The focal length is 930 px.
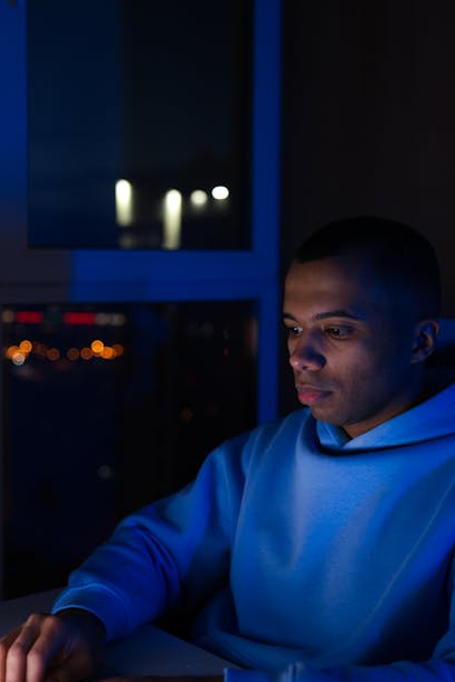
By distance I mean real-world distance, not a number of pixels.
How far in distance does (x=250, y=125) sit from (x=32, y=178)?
686 millimetres

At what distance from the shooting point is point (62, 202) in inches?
95.8

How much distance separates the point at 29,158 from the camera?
236 centimetres

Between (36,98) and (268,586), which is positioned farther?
(36,98)

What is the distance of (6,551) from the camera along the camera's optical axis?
2.35m

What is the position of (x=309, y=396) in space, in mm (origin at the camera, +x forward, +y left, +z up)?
(1454, -128, -86)

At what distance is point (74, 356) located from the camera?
250 centimetres

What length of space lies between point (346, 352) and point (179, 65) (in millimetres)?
1487

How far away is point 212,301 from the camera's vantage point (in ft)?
8.69

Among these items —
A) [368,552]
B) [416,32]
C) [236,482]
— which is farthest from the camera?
[416,32]

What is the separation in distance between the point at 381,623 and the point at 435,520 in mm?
162

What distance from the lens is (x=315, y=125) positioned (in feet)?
8.65

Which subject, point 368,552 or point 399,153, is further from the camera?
point 399,153

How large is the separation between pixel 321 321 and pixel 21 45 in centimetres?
124

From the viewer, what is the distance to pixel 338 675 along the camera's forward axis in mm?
1061

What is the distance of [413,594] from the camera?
1291 millimetres

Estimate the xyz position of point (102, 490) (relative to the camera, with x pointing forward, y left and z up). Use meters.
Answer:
(2.58, 0.35, -0.41)

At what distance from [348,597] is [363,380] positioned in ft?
1.07

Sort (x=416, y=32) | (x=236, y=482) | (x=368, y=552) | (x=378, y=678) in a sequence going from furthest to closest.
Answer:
1. (x=416, y=32)
2. (x=236, y=482)
3. (x=368, y=552)
4. (x=378, y=678)

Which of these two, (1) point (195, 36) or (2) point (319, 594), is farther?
(1) point (195, 36)

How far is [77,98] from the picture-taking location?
2.45 metres

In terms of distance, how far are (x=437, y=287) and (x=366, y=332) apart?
18cm

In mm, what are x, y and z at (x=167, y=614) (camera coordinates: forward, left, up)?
(1614, 104, -471)
